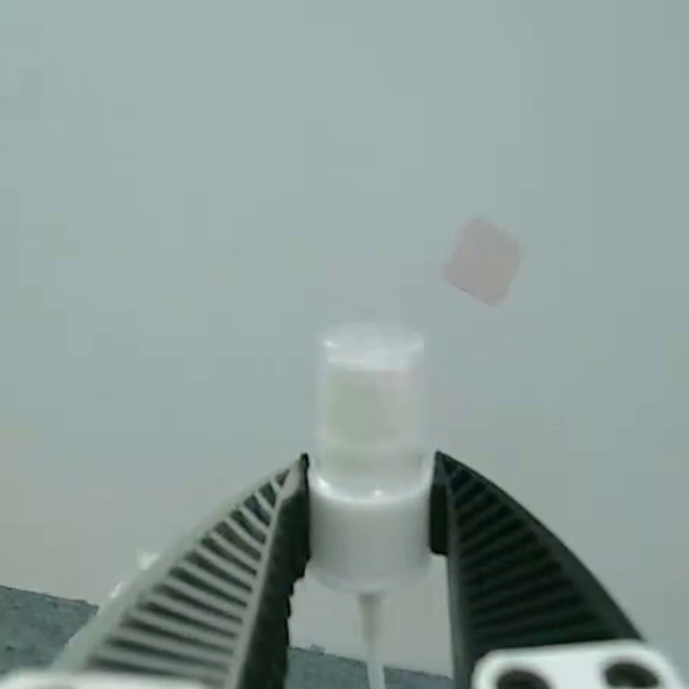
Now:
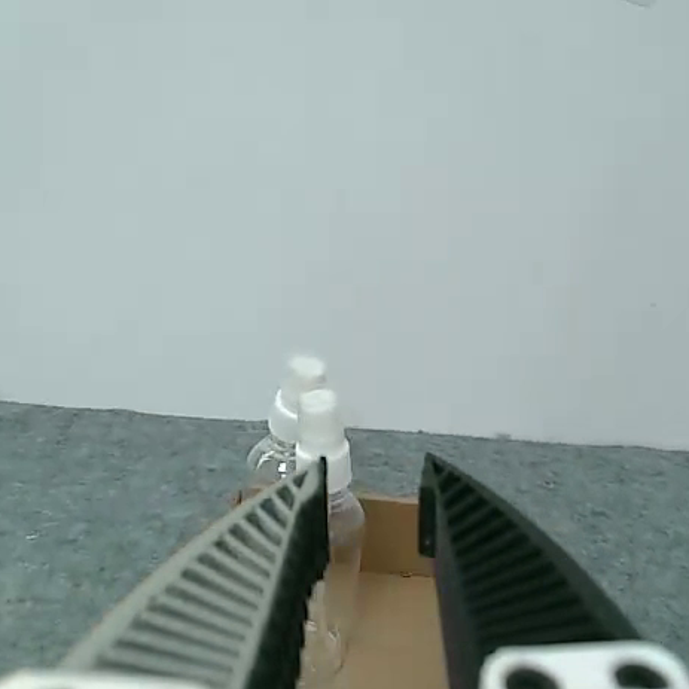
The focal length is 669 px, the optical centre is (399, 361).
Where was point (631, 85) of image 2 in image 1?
[471, 370]
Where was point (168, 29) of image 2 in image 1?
[99, 236]
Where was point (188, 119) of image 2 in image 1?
[91, 309]
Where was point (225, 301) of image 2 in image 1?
[71, 475]
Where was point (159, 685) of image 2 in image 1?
on the gripper
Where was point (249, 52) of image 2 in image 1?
[165, 271]
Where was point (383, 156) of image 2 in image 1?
[260, 378]
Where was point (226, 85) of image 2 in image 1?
[137, 291]
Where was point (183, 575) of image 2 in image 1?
on the gripper
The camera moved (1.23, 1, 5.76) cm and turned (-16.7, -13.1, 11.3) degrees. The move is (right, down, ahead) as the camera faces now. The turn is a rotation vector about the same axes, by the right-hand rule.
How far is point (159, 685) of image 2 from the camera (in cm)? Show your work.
Match in image 1: it moves with the camera, so can't triangulate
Depth ≈ 7.1 cm
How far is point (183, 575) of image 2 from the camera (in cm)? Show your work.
Match in image 1: it moves with the camera, so can't triangulate
Depth ≈ 9.3 cm
